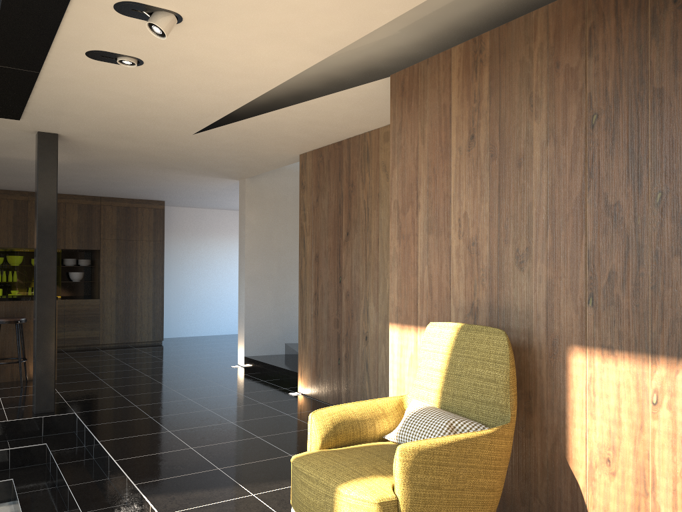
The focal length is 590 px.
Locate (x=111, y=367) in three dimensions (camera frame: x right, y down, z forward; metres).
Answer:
(-3.24, 1.46, 8.34)

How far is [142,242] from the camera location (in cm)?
1095

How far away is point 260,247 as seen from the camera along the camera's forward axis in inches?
336

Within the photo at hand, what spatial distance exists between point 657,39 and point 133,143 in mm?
5070

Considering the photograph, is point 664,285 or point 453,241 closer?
point 664,285

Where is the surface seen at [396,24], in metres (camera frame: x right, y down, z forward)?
(0.37, -1.59, 3.93)

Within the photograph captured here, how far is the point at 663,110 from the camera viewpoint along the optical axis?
2.43 m

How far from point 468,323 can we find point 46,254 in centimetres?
427

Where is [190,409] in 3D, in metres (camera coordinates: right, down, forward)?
(-1.49, 1.44, 5.86)

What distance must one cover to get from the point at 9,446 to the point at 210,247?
7657 mm

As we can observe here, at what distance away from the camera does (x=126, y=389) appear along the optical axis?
679cm

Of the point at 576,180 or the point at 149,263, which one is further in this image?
the point at 149,263

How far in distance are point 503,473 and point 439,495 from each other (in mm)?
418

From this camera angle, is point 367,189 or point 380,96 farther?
point 367,189

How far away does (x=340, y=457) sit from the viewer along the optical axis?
2.69 metres

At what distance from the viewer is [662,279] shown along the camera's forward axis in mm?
2431

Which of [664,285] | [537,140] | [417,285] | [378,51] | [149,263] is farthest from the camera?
[149,263]

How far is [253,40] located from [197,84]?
96 cm

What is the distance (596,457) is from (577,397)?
0.89 ft

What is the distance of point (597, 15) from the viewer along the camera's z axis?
2691 millimetres

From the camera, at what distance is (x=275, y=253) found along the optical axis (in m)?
8.63

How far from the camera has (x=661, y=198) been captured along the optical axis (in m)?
2.44

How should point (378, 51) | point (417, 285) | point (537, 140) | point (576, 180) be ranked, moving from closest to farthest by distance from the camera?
point (576, 180)
point (537, 140)
point (417, 285)
point (378, 51)
